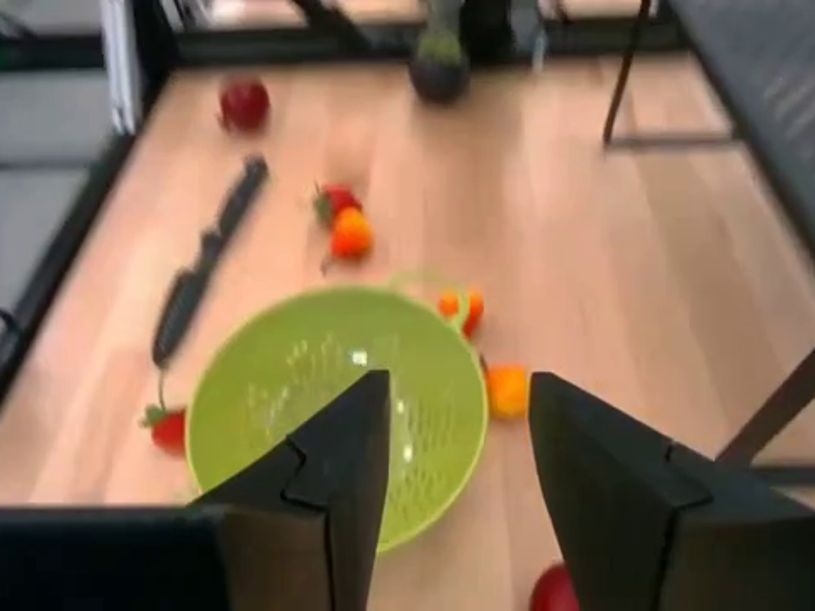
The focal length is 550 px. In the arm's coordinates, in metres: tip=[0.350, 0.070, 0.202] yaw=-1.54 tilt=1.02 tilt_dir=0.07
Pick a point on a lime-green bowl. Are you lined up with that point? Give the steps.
Lime-green bowl: pixel (342, 331)
Spot straight below the gripper: (460, 602)
Gap right in the image: about -0.065 m
Gap up in the image: about 0.138 m
Image right, in the arm's axes = (cos(yaw), sin(yaw)) = (cos(-1.54), sin(-1.54)) = (0.031, -1.000)
Image up, in the arm's axes = (-sin(yaw), cos(yaw)) = (1.000, 0.031)
Move = gap right * image right + gap up * image up = -0.065 * (0.031, -1.000) + 0.138 * (1.000, 0.031) = (0.136, 0.069) m
Target = tip + move = (0.350, 0.070) + (0.136, 0.069) = (0.486, 0.139) m
Length of the move = sqrt(0.136^2 + 0.069^2) = 0.153 m
Lined up (within 0.02 m)? 0.153 >= 0.02, so no
